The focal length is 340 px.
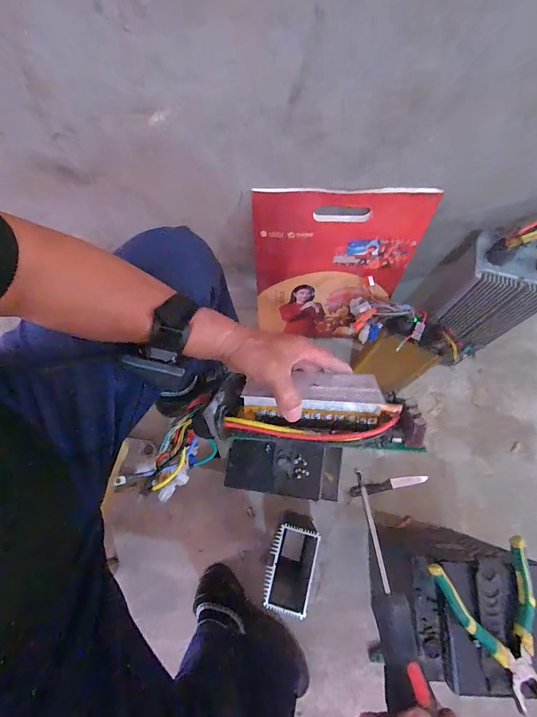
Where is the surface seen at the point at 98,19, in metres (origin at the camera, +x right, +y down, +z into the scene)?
(-0.155, -0.308, 0.310)

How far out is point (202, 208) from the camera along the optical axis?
0.546 meters

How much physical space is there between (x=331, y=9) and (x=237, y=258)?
0.405 m

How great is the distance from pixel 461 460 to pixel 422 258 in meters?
0.455

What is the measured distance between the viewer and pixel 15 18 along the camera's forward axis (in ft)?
1.010

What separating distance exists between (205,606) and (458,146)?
2.629 ft

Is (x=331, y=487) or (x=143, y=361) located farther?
(x=331, y=487)

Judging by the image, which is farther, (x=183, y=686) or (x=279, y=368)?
(x=183, y=686)

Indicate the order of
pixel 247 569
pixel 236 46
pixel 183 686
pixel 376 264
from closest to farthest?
pixel 236 46 < pixel 183 686 < pixel 376 264 < pixel 247 569

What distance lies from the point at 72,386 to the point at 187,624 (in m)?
0.575

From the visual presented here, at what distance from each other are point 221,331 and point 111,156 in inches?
11.59

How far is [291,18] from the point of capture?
298 millimetres

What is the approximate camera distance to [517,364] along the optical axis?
2.673 ft

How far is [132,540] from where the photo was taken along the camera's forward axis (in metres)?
0.728

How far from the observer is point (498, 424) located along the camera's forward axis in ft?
2.573

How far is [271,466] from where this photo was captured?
1.695 ft

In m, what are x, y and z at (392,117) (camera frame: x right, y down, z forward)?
(0.144, -0.279, 0.394)

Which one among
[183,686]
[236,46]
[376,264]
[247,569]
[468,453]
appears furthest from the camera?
[468,453]

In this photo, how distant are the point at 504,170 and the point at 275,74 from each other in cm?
33.2

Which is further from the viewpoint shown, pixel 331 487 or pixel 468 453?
pixel 468 453

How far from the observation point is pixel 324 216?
0.527 metres

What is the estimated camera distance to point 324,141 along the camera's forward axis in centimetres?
42.4

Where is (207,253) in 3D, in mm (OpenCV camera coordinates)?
(-80, -136, 443)
